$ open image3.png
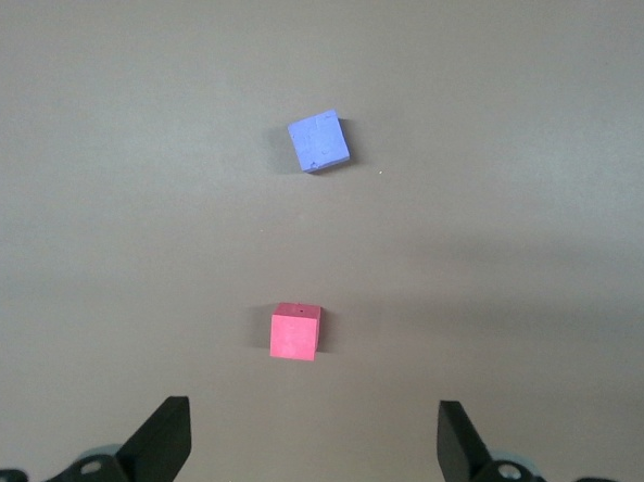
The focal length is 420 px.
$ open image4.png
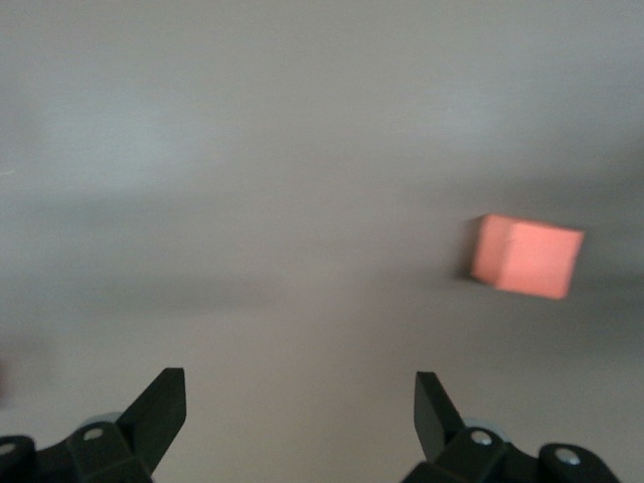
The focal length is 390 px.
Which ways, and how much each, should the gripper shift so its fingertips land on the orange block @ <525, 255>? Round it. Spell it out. eighteen centimetres right / four centimetres up / seventeen centimetres forward
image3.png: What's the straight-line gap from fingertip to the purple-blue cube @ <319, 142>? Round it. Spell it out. forty-one centimetres
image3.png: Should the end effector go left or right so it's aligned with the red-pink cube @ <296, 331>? left
